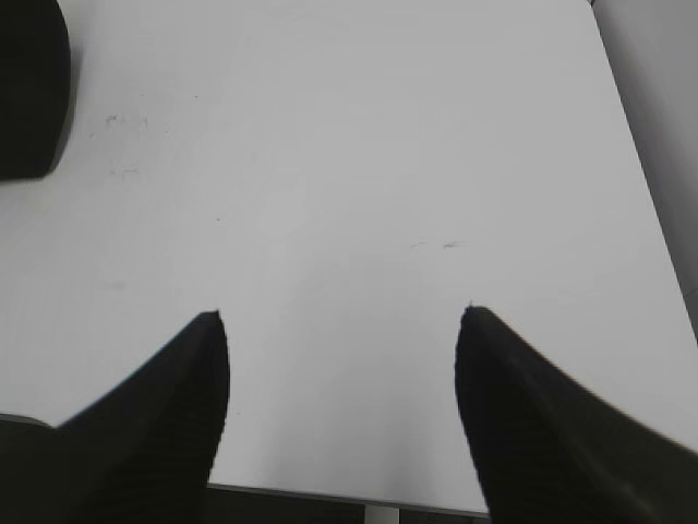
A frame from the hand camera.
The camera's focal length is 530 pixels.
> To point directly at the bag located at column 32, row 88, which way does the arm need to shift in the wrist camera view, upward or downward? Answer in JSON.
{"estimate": "up"}
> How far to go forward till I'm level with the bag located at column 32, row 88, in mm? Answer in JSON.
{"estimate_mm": 271}
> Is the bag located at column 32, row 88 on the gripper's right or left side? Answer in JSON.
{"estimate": "left"}
